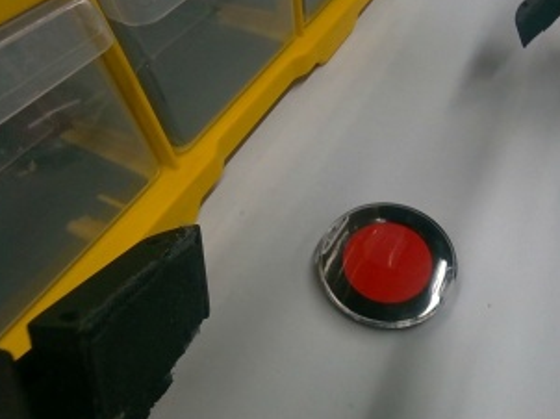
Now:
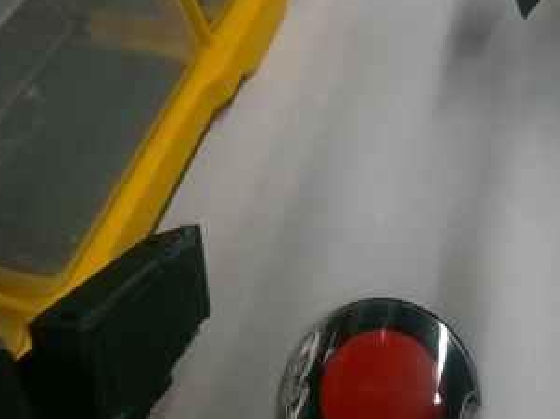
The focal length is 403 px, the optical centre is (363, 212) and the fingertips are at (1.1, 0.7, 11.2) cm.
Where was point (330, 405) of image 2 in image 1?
[352, 266]
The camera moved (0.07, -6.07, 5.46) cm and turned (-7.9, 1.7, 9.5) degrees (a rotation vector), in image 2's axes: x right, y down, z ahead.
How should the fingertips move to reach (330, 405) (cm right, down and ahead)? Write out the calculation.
Same point in image 1: (352, 266)
Lens distortion: small
Corrected for the turn = (352, 266) rotated by (7.9, -1.7, -9.5) degrees = (345, 212)
Shift in y = 212 - 405 = -193 px
Pixels from centre = 212 - 212 = 0 px
Depth = (focal length × move down - pixels from centre × move ahead) / shift = (403 × (-6.07) - 0 × 5.46) / (-193) = (-2446.21 - 0) / (-193) = -2446.21 / (-193) = 12.7 cm
Right of the camera = (x - centre x) × depth / focal length = (330 - 363) × 12.7 / 403 = -1.0 cm
Down from the camera = (y - centre y) × depth / focal length = (405 - 212) × 12.7 / 403 = 6.1 cm
Offset = (right, down, depth) - fingertips = (-1.0, 6.1, 12.7) - (1.1, 0.7, 11.2) = (-2.1, 5.4, 1.5) cm
Would the fingertips close on that exact spot? no
